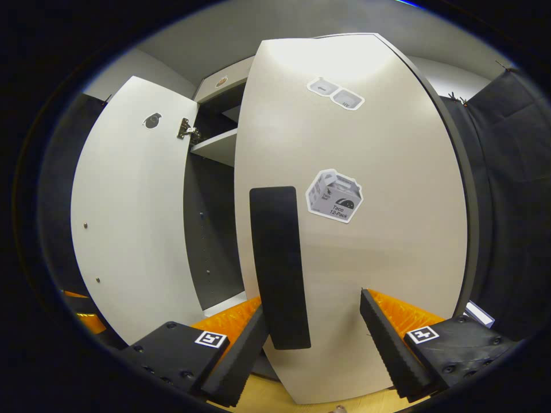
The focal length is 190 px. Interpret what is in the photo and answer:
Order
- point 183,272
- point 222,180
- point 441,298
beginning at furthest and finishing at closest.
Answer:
point 222,180, point 183,272, point 441,298

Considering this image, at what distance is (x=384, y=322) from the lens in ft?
0.243

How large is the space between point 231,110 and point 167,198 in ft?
1.123

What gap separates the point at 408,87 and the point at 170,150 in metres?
0.447

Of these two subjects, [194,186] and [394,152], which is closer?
[394,152]

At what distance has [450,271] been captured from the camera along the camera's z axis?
0.115 meters

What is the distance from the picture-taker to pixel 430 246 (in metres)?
0.127

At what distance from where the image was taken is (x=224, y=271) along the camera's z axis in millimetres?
459

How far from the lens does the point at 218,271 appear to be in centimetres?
44.1

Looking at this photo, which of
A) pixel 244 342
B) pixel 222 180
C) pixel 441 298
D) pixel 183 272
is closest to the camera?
pixel 244 342

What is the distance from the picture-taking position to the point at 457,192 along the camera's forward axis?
0.406 ft

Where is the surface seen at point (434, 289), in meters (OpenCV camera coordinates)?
(0.157, 0.100, 0.117)

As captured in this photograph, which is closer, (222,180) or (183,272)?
(183,272)

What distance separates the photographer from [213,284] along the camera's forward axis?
415 millimetres

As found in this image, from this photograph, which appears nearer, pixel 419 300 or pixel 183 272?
pixel 419 300

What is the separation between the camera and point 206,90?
1.261ft

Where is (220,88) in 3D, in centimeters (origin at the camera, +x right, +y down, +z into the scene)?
(-15.8, -33.1, 35.7)

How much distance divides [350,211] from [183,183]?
14.29 inches

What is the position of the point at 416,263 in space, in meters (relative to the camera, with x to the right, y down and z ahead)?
(0.131, 0.063, 0.129)

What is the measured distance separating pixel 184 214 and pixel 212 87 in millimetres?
376

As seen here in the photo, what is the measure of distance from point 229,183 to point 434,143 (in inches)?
19.60

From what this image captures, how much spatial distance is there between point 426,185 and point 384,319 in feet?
0.485

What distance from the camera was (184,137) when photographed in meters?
0.367
